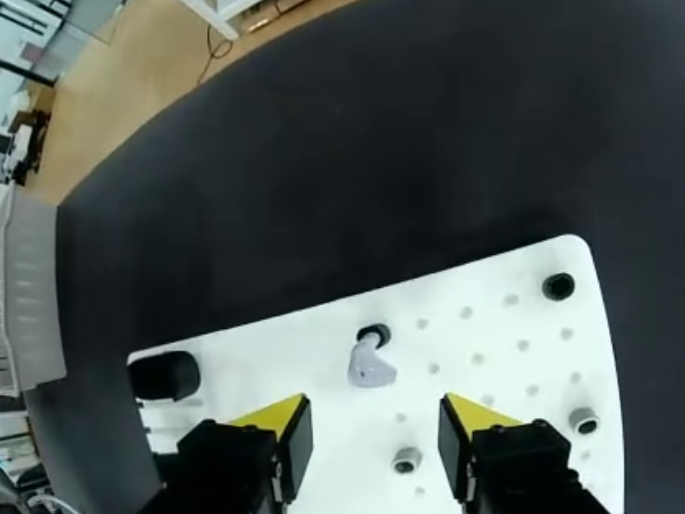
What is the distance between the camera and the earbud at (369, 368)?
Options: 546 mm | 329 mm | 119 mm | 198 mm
119 mm
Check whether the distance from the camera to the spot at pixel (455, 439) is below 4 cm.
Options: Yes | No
No
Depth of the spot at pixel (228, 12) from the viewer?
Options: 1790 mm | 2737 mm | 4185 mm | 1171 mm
1171 mm
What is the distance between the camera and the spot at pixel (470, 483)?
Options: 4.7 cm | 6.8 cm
6.8 cm
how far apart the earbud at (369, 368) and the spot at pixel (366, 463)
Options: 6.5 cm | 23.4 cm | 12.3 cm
6.5 cm
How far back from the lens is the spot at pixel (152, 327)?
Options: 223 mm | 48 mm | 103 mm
223 mm
